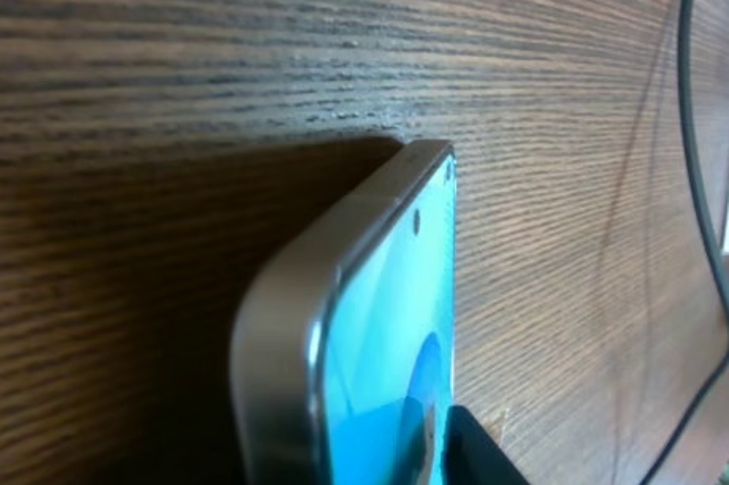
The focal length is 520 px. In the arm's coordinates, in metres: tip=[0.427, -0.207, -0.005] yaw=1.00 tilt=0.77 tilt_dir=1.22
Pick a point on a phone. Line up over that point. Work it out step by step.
Phone: at (343, 330)
Where the gripper would land: (338, 410)
Error right in the picture ≈ -0.030 m
Error up in the picture ≈ 0.040 m
Picture right, in the arm's axes = (cos(yaw), sin(yaw)) = (cos(1.00), sin(1.00)) = (0.540, 0.841)
Picture up, in the arm's axes = (-sin(yaw), cos(yaw)) = (-0.841, 0.540)
Move = error right · picture right + error up · picture up = -0.030 · (0.540, 0.841) + 0.040 · (-0.841, 0.540) = (-0.050, -0.004) m
New position = tip + move = (0.427, -0.207) + (-0.050, -0.004) = (0.377, -0.211) m
Distance to move = √((-0.050)² + (-0.004)²) = 0.050 m
Lined up before moving (within 0.02 m)? 0.050 ≥ 0.02, so no
